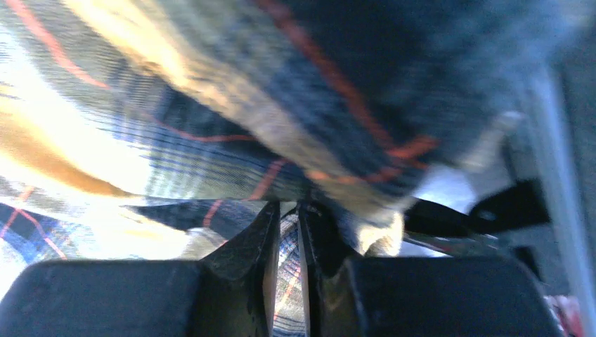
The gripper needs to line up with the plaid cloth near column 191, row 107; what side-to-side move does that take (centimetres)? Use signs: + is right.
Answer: -3.4
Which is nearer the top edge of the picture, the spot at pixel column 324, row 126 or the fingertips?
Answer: the spot at pixel column 324, row 126
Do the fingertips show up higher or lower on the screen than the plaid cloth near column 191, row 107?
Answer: lower
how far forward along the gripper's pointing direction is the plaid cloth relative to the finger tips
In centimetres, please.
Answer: 0.6
